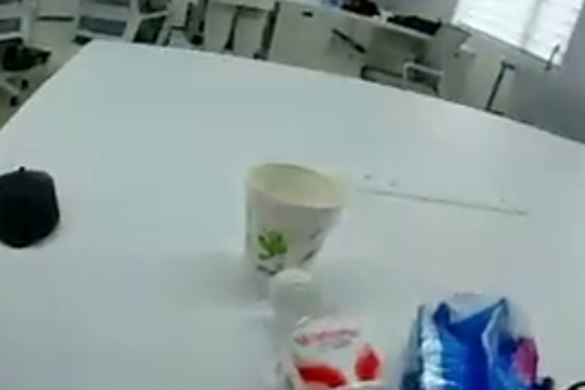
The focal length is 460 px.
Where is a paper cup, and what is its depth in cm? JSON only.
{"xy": [305, 220], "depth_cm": 32.3}
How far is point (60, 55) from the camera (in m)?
2.924
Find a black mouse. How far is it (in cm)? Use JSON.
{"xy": [27, 209], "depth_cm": 30.1}
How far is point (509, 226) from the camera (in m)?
0.605
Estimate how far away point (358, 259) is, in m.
0.431
